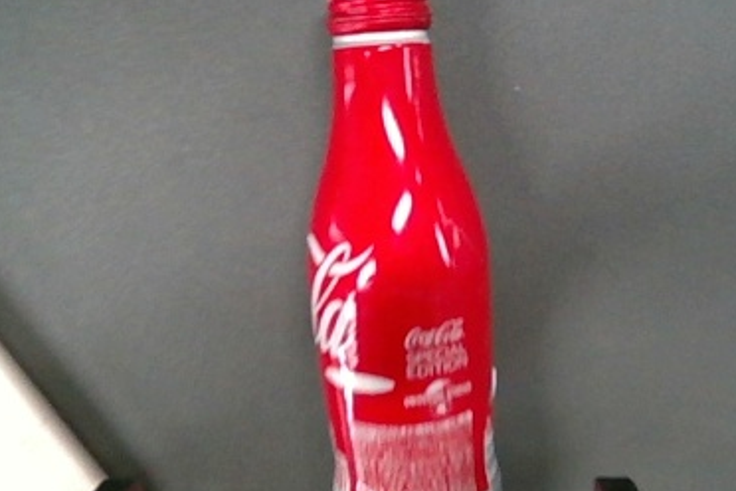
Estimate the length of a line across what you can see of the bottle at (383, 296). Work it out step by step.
Real size ≈ 4.9 cm
Endpoints: (312, 300), (490, 290)
Size in the image = √((490 − 312)² + (300 − 290)²) = 178 px
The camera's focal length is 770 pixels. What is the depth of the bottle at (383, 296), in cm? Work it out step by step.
Depth = focal length × real size / size in the image = 770 × 4.9 / 178 = 21.2 cm
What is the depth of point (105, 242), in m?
0.253
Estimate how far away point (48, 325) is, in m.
0.259
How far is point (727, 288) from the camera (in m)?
0.249
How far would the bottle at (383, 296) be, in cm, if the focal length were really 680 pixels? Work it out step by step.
Depth = focal length × real size / size in the image = 680 × 4.9 / 178 = 18.7 cm
